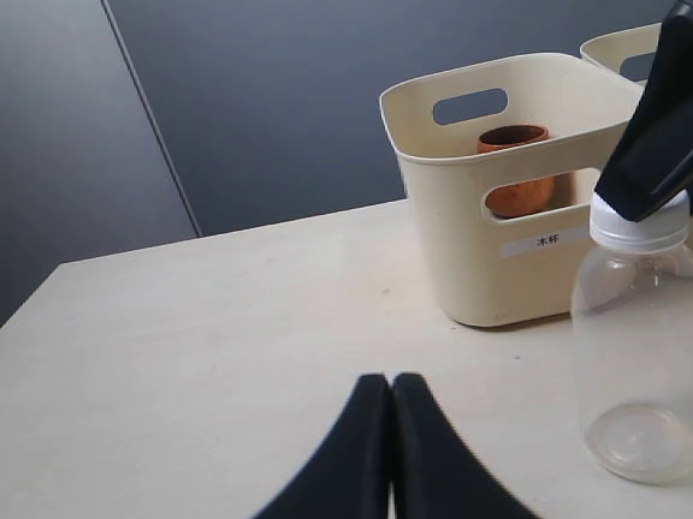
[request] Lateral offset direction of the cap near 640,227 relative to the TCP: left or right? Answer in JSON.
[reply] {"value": "right"}
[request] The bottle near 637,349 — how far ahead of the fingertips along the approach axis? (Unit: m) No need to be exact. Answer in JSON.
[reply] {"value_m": 0.16}
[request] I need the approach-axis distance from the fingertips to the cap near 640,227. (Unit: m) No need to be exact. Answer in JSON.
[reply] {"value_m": 0.16}
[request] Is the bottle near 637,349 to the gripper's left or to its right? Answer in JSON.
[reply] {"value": "right"}
